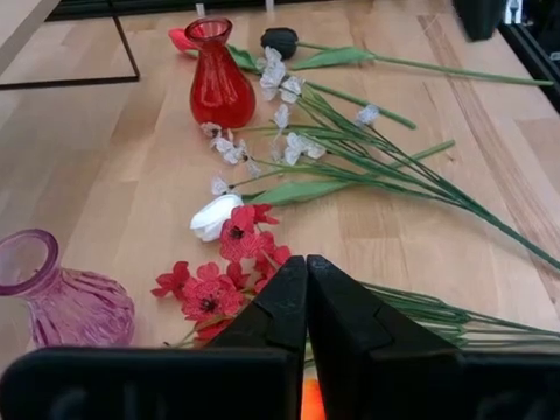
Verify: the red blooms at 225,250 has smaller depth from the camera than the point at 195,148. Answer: Yep
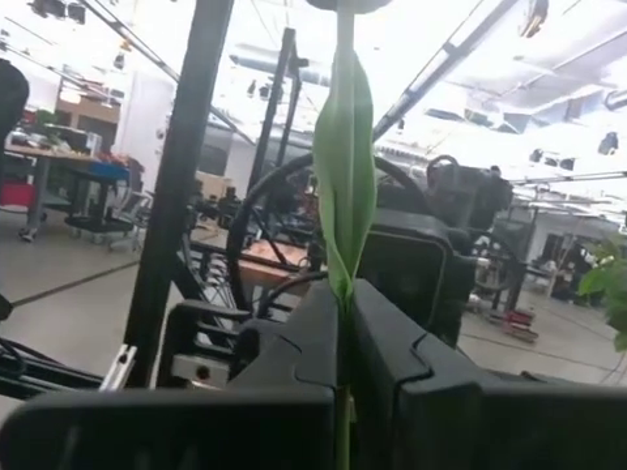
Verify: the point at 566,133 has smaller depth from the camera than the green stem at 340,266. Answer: Nope
